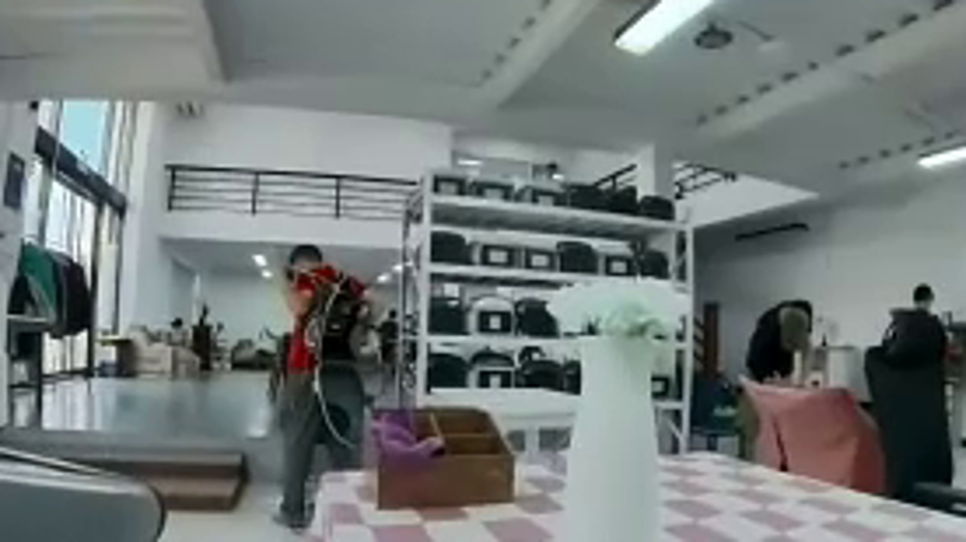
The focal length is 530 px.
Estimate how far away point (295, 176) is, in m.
4.709
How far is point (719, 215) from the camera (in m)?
4.784
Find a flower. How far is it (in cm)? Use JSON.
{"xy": [617, 305], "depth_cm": 43.7}
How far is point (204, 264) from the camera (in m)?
4.802
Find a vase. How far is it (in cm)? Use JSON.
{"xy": [610, 522], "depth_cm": 44.8}
